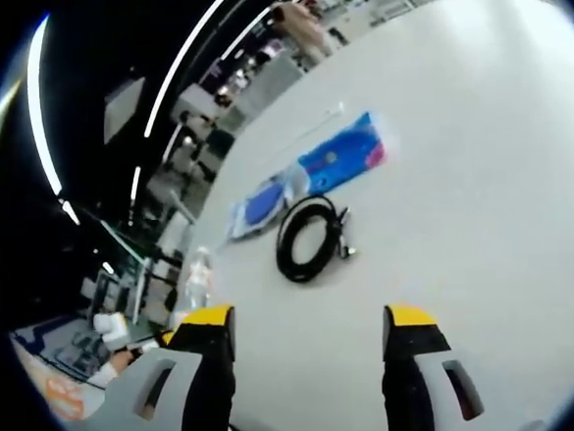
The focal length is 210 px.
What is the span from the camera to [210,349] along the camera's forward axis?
0.066 metres

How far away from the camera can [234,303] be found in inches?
12.72

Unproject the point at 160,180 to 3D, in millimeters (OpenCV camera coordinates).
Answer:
(-3081, -838, 4321)

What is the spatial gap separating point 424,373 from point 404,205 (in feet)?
0.550

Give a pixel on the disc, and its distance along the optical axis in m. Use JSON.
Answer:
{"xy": [259, 205], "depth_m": 0.396}

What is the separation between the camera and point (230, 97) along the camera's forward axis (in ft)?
8.111

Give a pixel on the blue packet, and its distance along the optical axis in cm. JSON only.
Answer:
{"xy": [341, 155], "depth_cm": 27.7}

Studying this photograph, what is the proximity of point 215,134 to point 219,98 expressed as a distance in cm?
87.2

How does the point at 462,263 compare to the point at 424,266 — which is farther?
the point at 424,266

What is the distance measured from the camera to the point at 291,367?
182 mm

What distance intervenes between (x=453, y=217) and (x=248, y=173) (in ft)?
1.784

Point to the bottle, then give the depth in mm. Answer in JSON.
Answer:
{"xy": [195, 277], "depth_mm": 419}

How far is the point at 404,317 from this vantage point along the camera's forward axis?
0.248 ft

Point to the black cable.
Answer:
(306, 238)

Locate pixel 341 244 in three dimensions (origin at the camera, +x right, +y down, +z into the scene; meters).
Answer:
(0.055, 0.030, 0.201)

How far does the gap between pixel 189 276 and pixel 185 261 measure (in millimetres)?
356

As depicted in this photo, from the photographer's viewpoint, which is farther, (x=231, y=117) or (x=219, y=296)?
(x=231, y=117)

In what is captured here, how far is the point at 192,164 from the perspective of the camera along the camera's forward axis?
444.4 centimetres

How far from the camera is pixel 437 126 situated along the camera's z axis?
181 millimetres

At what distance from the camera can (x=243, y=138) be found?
0.976 m

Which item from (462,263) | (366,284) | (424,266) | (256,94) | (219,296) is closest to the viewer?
(462,263)
